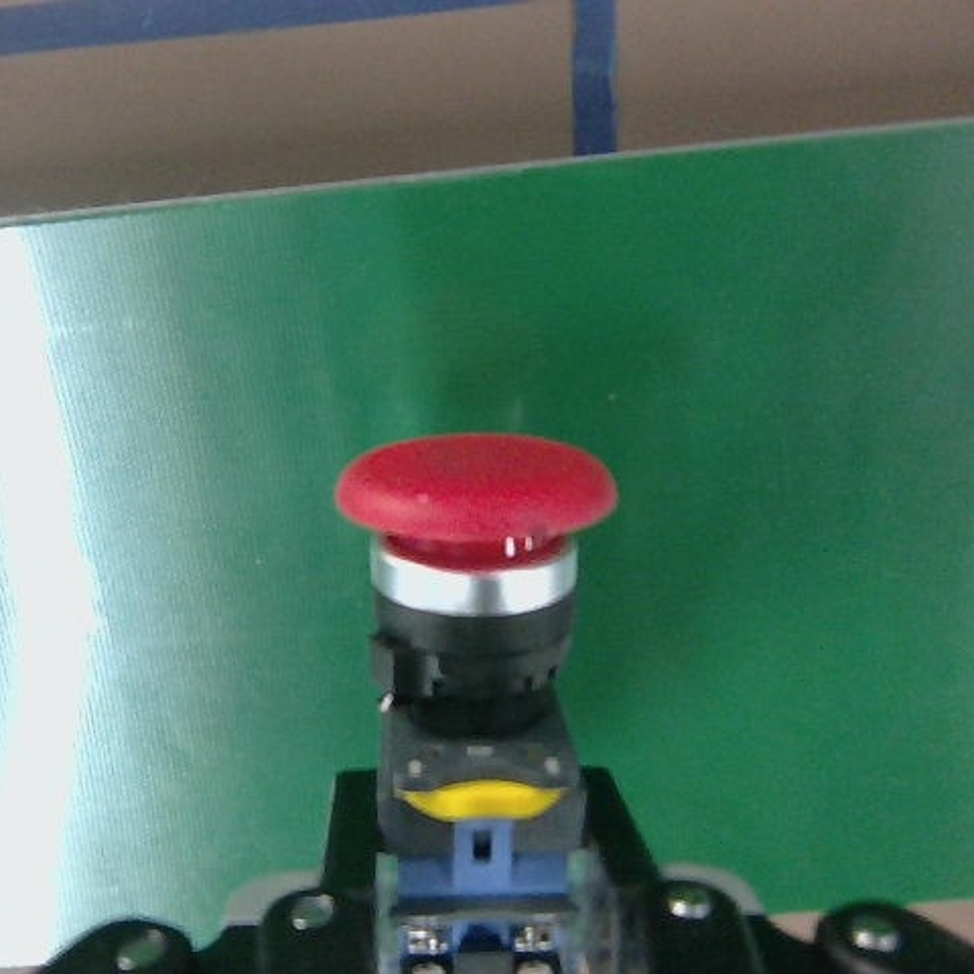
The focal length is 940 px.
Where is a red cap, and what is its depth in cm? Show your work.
Location: (467, 502)
Opposite edges: (337, 502), (615, 502)
Span in the image = 615 - 337 = 278 px
Actual span ≈ 4.1 cm
Distance from the camera = focal length × actual span / span in the image = 940 × 4.1 / 278 = 13.9 cm
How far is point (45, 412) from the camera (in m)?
0.17
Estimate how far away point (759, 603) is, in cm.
17.3
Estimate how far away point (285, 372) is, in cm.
16.2
